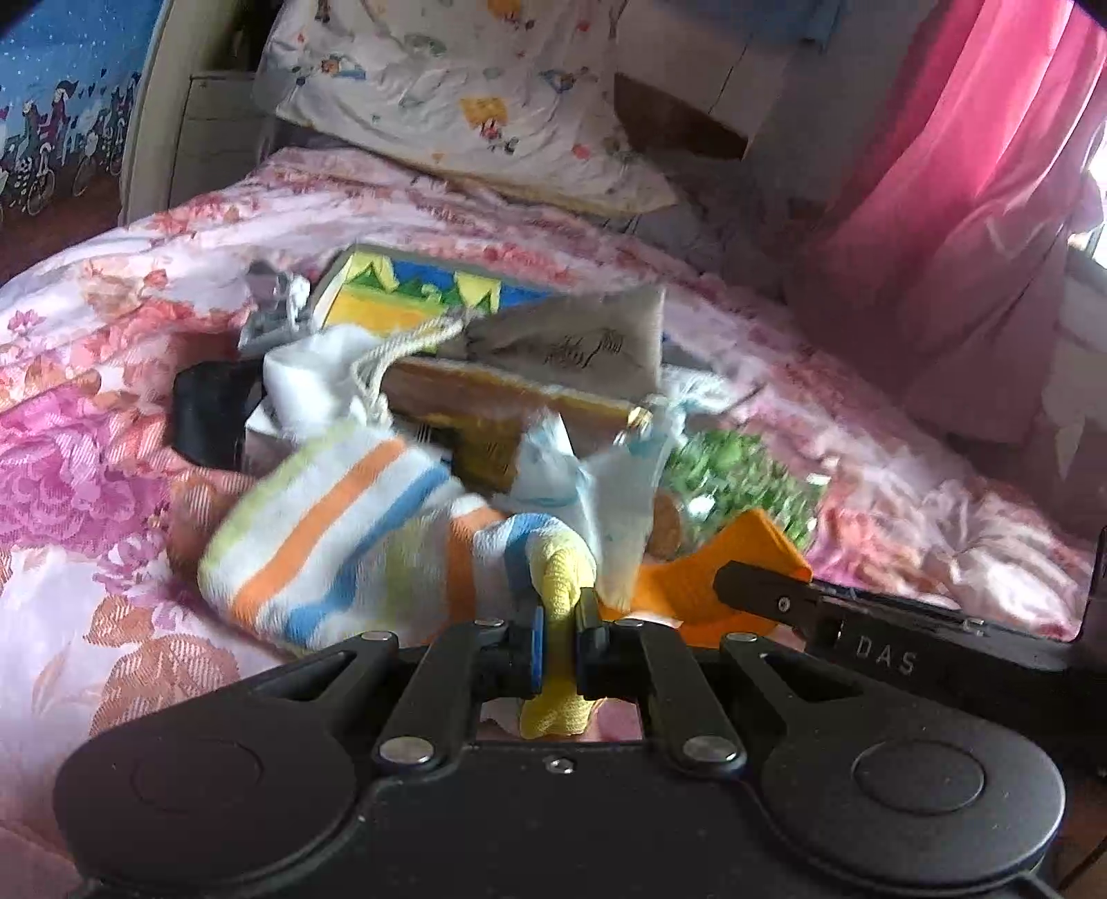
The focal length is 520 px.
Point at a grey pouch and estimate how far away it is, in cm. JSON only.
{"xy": [597, 341], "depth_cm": 30.4}
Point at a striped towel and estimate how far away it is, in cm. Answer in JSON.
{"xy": [359, 535], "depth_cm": 17.7}
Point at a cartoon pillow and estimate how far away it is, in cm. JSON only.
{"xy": [497, 92], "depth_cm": 100.7}
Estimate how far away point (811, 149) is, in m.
1.441
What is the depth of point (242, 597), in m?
0.157
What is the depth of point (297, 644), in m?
0.158
